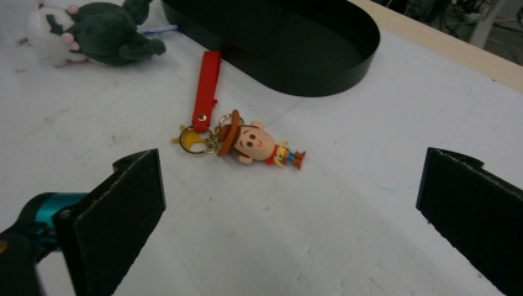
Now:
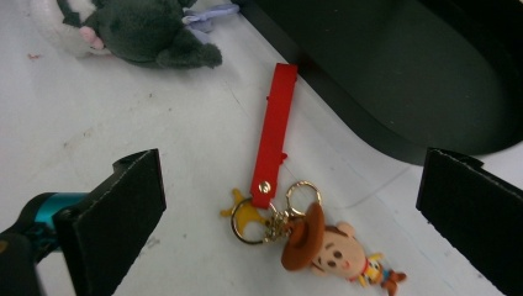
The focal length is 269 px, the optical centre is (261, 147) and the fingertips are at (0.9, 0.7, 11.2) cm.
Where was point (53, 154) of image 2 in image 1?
[37, 126]
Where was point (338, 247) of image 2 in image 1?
[252, 132]
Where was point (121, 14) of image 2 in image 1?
[93, 22]
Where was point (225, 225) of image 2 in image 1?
[175, 148]
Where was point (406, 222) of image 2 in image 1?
[306, 128]
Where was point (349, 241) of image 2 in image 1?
[261, 130]
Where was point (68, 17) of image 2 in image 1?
[54, 28]
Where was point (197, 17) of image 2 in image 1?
[147, 29]
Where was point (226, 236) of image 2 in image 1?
[177, 154]
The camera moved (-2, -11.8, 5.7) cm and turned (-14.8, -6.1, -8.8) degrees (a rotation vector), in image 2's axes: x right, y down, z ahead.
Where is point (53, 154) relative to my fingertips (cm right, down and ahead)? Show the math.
In image 1: (37, 126)
Lens distortion: small
Without the rotation = (37, 126) rotated by (14.8, 6.1, 8.8) degrees = (79, 25)
Parallax in y = 25 − 154 = -129 px
Pixels from centre = 25 − 147 = -122 px
Depth = (focal length × move down − pixels from centre × move ahead) / parallax = (269 × (-11.8) − (-122) × 5.7) / (-129) = (-3174.2 − (-695.4)) / (-129) = -2478.8 / (-129) = 19.2 cm
Right of the camera ≈ -15.0 cm
Down from the camera ≈ 0.5 cm
Offset = (right, down, depth) − fingertips = (-15.0, 0.5, 19.2) − (0.9, 0.7, 11.2) = (-15.9, -0.2, 8.0) cm
If I closed now, would that point be between the fingertips? no
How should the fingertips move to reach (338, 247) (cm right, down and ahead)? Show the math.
In image 1: (252, 132)
Lens distortion: small
Without the rotation = (252, 132) rotated by (14.8, 6.1, 8.8) degrees = (289, 61)
Parallax in y = 61 − 247 = -186 px
Pixels from centre = 61 − 147 = -86 px
Depth = (focal length × move down − pixels from centre × move ahead) / parallax = (269 × (-11.8) − (-86) × 5.7) / (-186) = (-3174.2 − (-490.2)) / (-186) = -2684 / (-186) = 14.4 cm
Right of the camera = (x − centre x) × depth / focal length = (338 − 261) × 14.4 / 269 = 4.1 cm
Down from the camera = (y − centre y) × depth / focal length = (247 − 147) × 14.4 / 269 = 5.4 cm
Offset = (right, down, depth) − fingertips = (4.1, 5.4, 14.4) − (0.9, 0.7, 11.2) = (3.2, 4.7, 3.2) cm
If I closed now, would that point be between the fingertips? no
